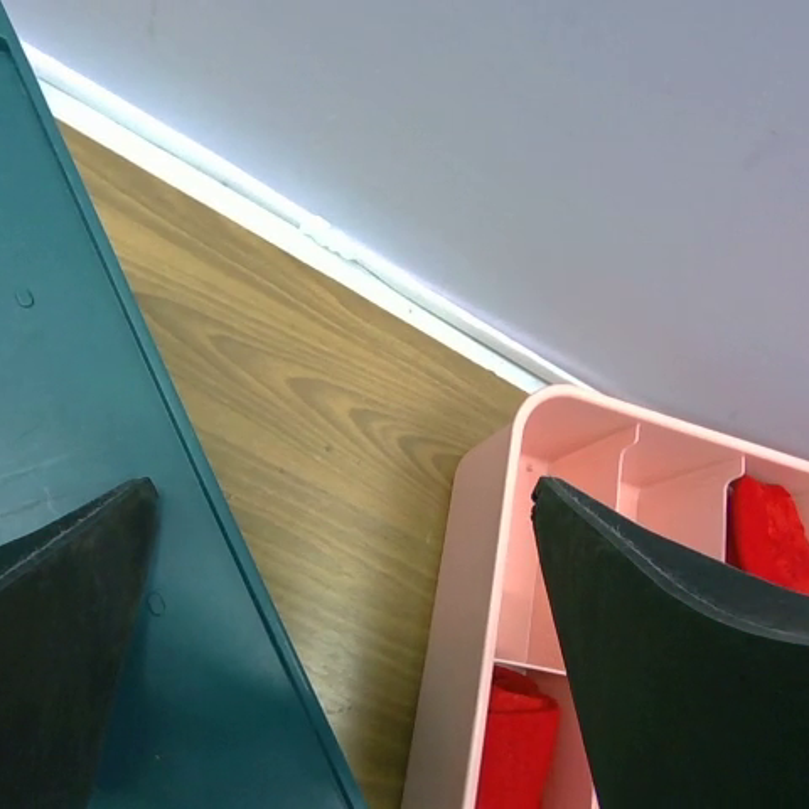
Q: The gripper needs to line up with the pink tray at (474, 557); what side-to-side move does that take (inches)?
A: 2.1 inches right
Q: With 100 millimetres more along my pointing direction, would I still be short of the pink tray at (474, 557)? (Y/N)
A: N
